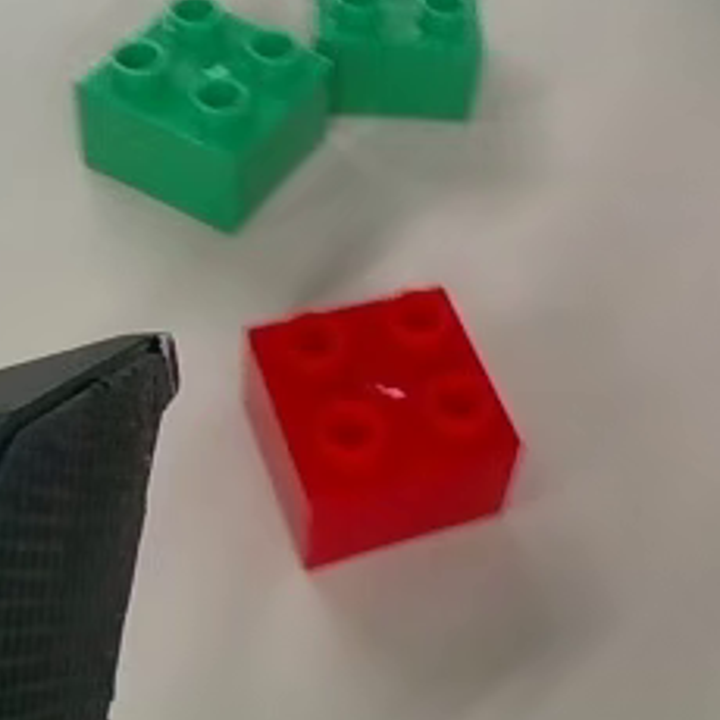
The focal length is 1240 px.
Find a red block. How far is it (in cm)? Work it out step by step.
Position in the image: (380, 424)
Opposite edges: (347, 305), (417, 536)
Apparent span = sqrt((417 - 347)**2 + (536 - 305)**2) = 241 px
True span ~ 3.5 cm
Distance from the camera = focal length * true span / apparent span = 1240 * 3.5 / 241 = 18.0 cm
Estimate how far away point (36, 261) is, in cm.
20.7
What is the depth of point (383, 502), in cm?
16.9
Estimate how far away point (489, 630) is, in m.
0.176
